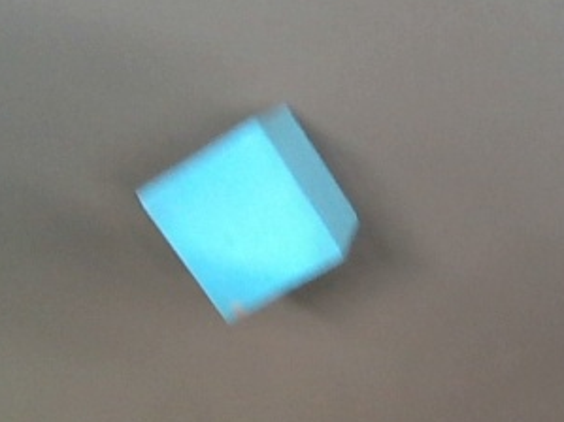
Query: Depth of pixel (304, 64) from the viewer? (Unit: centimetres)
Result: About 32.9 cm from the camera.
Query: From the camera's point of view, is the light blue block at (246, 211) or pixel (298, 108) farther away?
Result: Pixel (298, 108) sits farther back.
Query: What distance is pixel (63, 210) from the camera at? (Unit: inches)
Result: Around 14.6 in.
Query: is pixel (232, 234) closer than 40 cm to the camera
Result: Yes.
